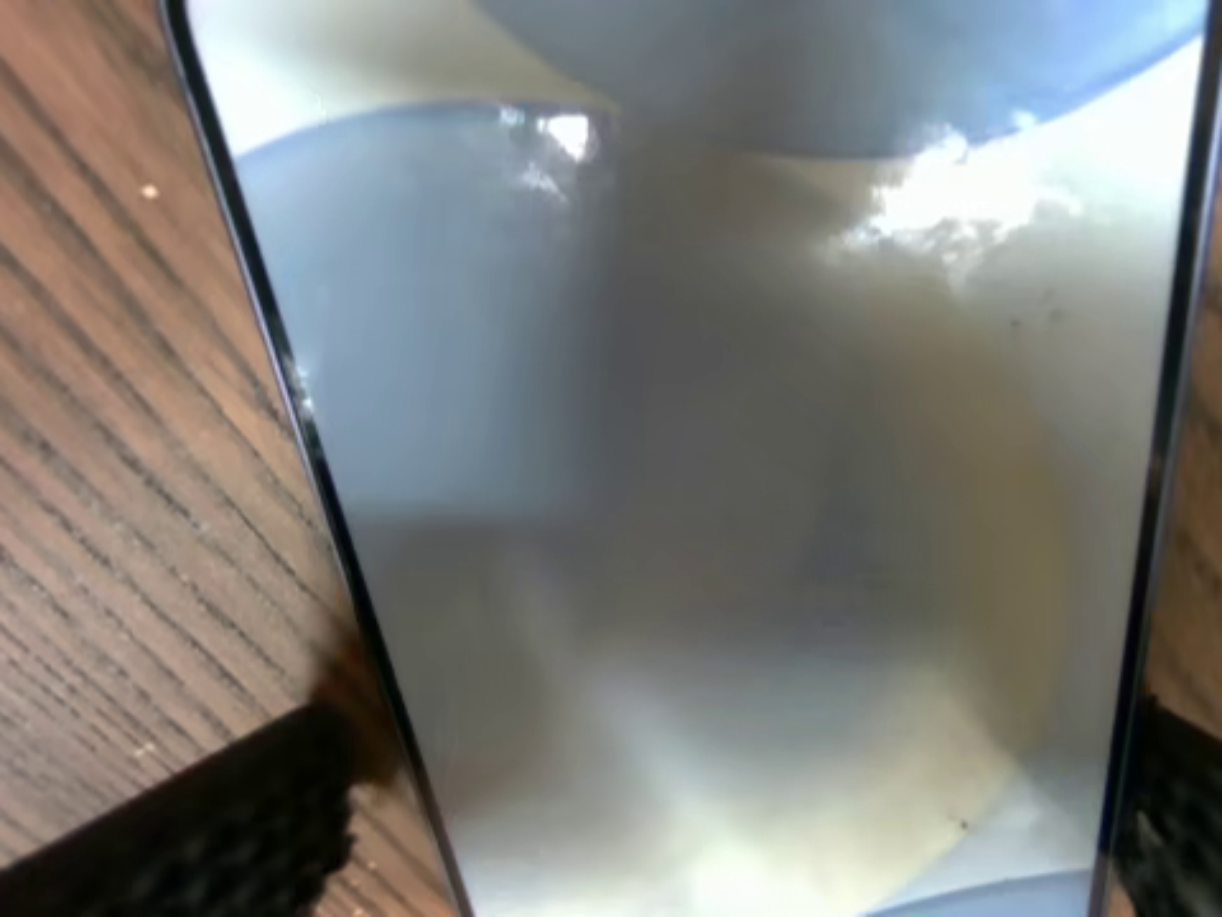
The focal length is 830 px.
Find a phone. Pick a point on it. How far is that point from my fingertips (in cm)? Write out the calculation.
Where the fingertips would meet: at (696, 752), depth ≈ 9.5 cm
Phone: at (721, 268), depth ≈ 7.3 cm
Forward = object depth − fingertip depth = 7.3 − 9.5 = -2.2 cm
Right of the fingertips ≈ 0.2 cm
Down from the fingertips ≈ -5.0 cm
Total distance = √(forward² + right² + down²) = √((-2.2)² + 0.2² + (-5.0)²) = 5.5 cm
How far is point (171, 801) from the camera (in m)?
0.070
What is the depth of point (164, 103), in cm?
6.7
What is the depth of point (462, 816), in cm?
9.8
